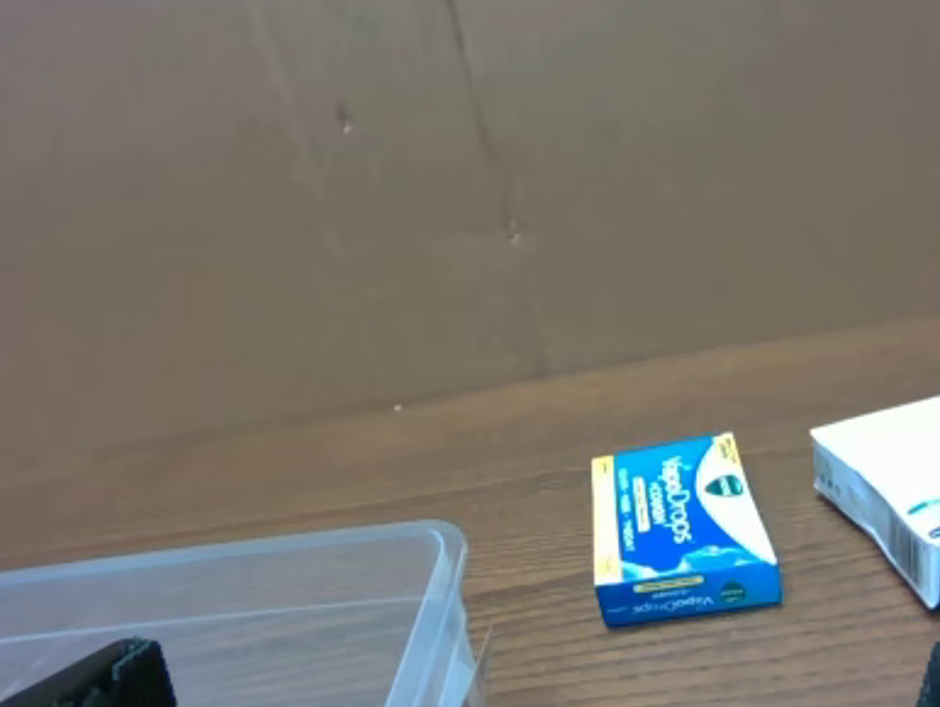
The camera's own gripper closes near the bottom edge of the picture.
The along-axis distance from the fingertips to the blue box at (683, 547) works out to 9 inches.
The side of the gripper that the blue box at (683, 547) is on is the right.
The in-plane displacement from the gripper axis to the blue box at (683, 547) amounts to 3 inches right and 6 inches down.
